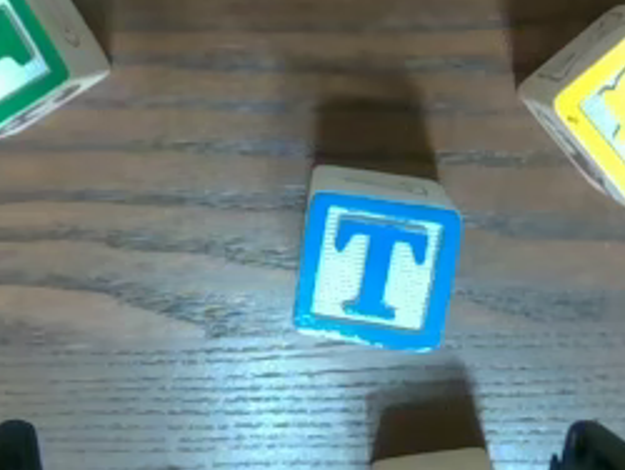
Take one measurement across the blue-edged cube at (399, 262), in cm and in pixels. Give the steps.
Actual size ~ 3.0 cm
Edges: (303, 248), (454, 270)
Size in pixels = sqrt((454 - 303)**2 + (270 - 248)**2) = 153 px
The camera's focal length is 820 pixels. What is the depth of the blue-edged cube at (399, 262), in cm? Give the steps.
Depth = focal length * actual size / size in pixels = 820 * 3.0 / 153 = 16.1 cm
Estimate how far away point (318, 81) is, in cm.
18.5
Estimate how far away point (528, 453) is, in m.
0.199
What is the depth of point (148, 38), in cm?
18.4
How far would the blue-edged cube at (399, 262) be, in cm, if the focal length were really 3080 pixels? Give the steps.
Depth = focal length * actual size / size in pixels = 3080 * 3.0 / 153 = 60.4 cm
